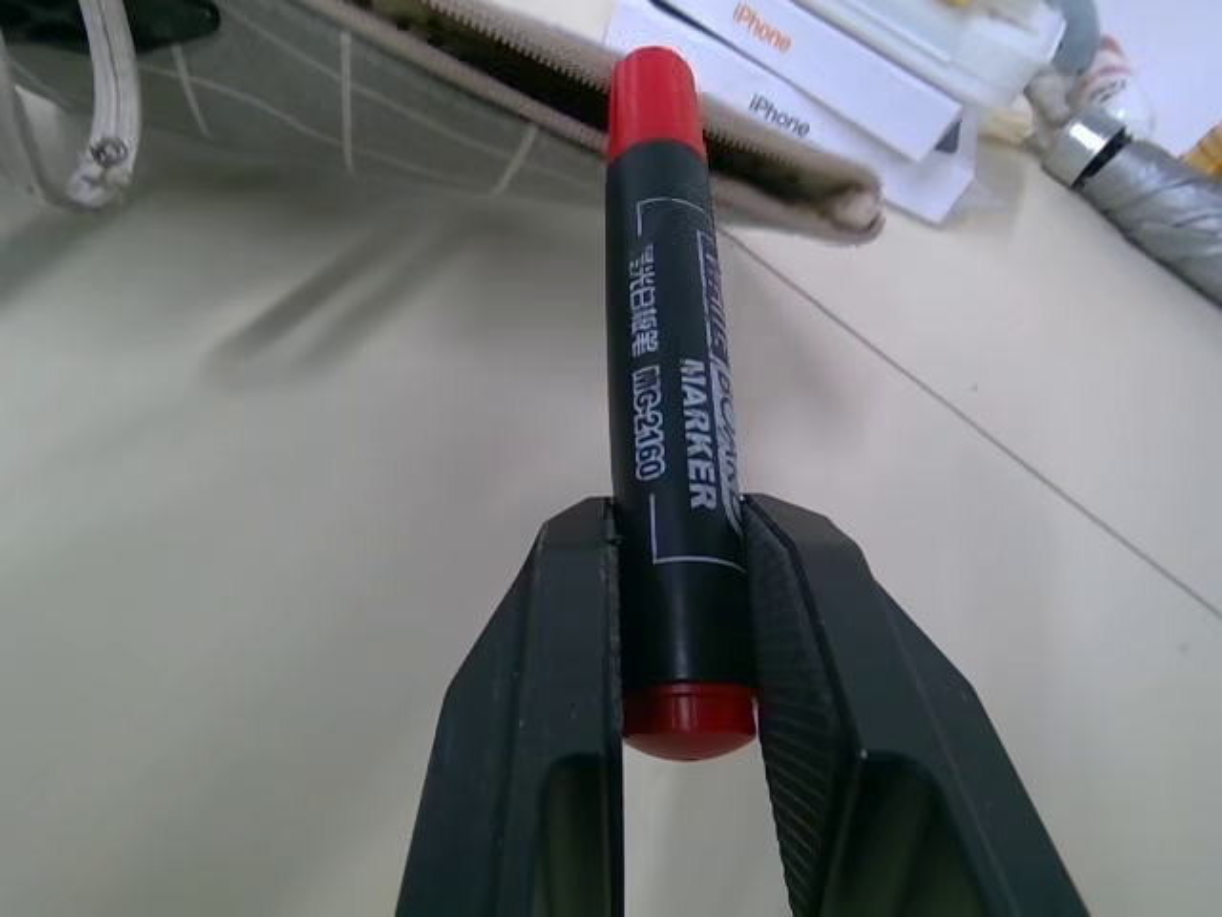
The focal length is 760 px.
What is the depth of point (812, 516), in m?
0.089
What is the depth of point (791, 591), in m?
0.072
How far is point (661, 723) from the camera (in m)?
0.079
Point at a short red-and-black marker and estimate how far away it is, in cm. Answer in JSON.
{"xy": [684, 621], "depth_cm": 8.3}
